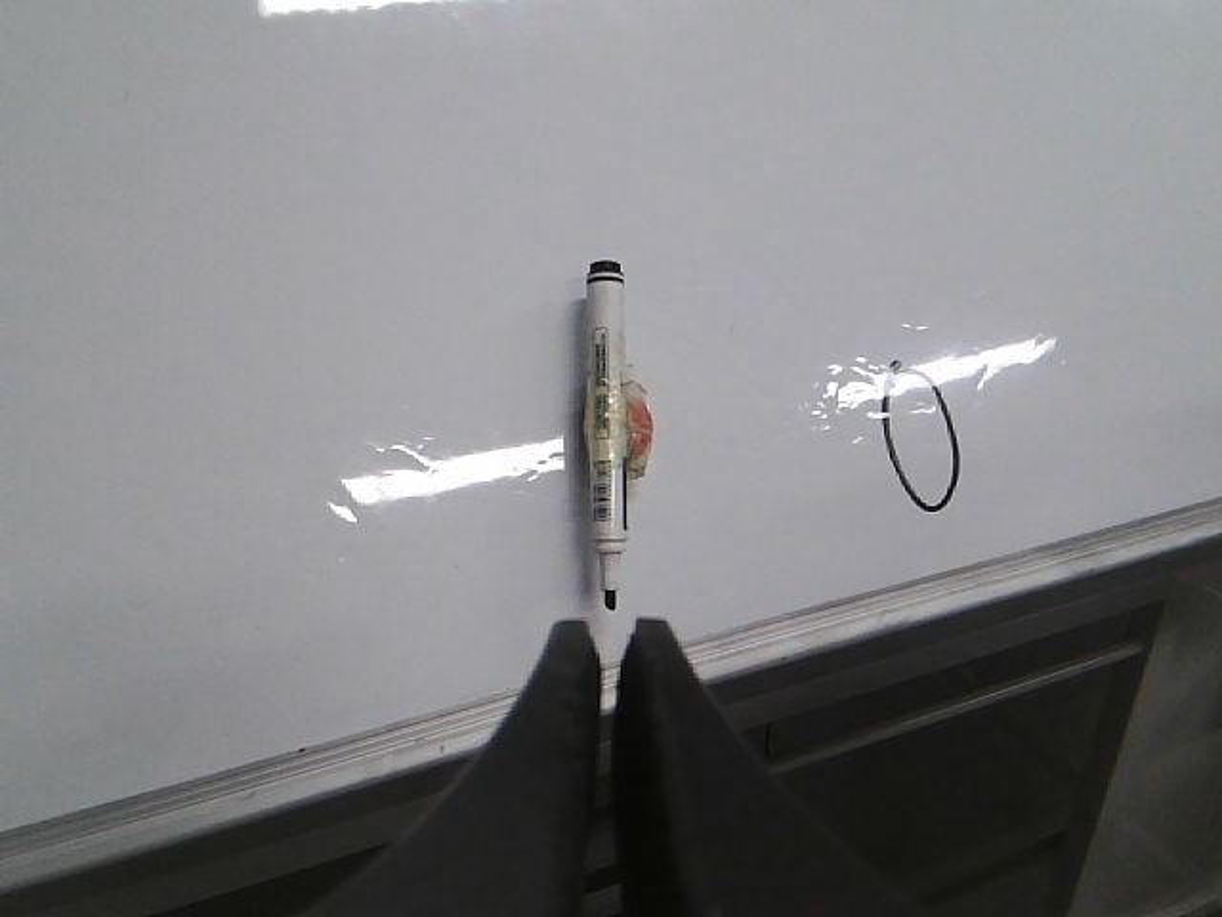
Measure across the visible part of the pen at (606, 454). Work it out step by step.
Physical size ≈ 13.6 cm
Opposite edges: (606, 260), (606, 606)
Size in the image = 606 − 260 = 346 px
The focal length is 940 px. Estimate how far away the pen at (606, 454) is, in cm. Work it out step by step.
Depth = focal length × physical size ÷ size in the image = 940 × 13.6 ÷ 346 = 36.9 cm
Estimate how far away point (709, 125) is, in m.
0.42
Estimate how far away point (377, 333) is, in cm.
36.2
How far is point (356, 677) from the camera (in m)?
0.35
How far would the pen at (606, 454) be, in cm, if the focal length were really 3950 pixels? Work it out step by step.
Depth = focal length × physical size ÷ size in the image = 3950 × 13.6 ÷ 346 = 155.3 cm
